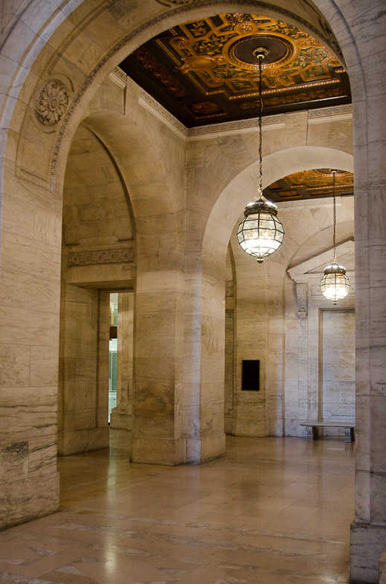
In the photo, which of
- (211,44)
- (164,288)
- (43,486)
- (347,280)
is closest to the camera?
(43,486)

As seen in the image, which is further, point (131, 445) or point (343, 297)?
point (343, 297)

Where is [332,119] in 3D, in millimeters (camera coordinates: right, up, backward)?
(2315, 2851, -10543)

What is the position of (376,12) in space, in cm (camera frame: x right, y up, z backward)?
(143, 217, -499)

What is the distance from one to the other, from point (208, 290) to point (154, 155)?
8.53 ft

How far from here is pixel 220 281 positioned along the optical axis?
12.0 meters

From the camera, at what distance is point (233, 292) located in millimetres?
16349

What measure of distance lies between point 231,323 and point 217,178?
6.21 m

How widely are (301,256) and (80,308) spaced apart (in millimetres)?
6919

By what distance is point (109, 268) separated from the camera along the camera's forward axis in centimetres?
1156

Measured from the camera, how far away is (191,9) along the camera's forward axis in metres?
6.98

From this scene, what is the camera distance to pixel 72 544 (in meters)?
5.41

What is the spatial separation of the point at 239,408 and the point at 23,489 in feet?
32.4

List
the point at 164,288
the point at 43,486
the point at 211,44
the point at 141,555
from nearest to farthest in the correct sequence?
the point at 141,555, the point at 43,486, the point at 211,44, the point at 164,288

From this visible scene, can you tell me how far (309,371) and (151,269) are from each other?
718cm

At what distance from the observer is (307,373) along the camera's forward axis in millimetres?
16521

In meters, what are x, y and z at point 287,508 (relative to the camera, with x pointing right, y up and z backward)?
(1.07, -2.46, -6.96)

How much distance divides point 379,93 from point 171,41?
441cm

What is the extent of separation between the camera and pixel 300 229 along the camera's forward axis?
15971 mm

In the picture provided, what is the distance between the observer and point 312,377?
16.5 metres

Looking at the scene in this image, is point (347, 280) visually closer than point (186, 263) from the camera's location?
No

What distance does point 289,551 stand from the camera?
5241 millimetres

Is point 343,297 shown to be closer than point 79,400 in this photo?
No
